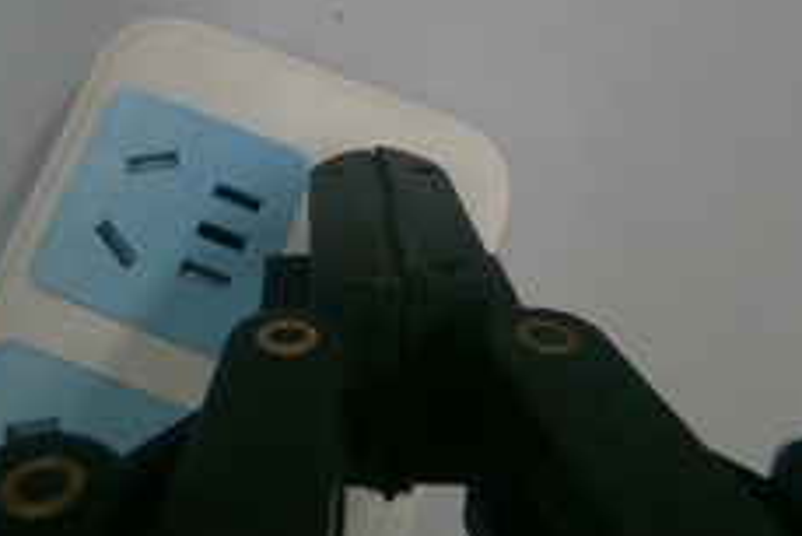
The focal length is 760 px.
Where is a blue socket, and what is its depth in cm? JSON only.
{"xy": [173, 222], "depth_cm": 11.5}
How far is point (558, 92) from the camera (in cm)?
15.6
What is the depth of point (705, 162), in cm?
15.4
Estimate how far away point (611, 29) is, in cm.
16.1
